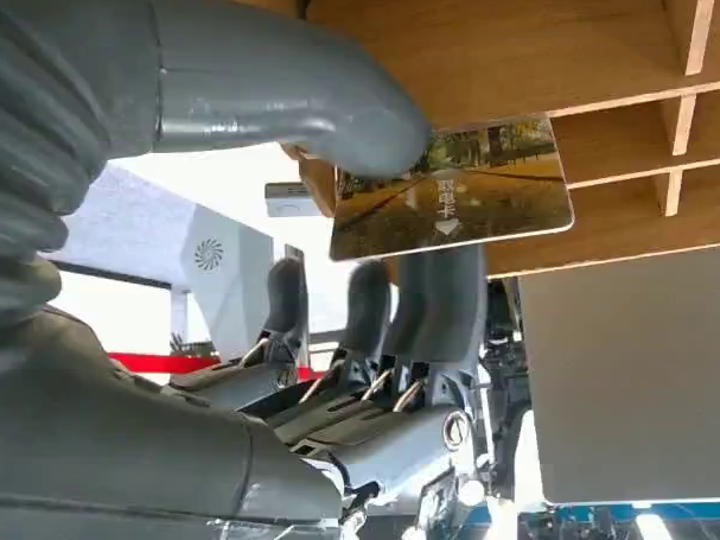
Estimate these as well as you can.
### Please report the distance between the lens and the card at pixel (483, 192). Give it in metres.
0.12 metres

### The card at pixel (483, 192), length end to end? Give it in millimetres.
55 millimetres

